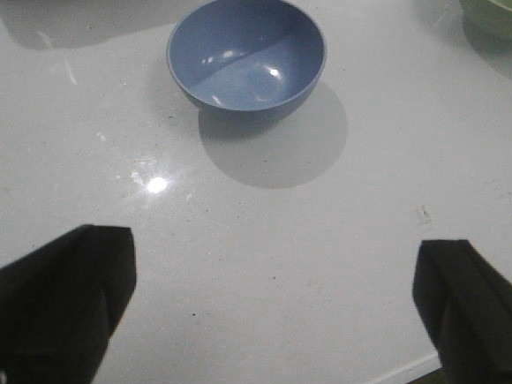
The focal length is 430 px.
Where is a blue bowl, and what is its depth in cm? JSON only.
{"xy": [245, 55], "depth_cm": 42.9}
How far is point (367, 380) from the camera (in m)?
0.292
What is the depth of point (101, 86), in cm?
41.8
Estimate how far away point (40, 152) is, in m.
0.378
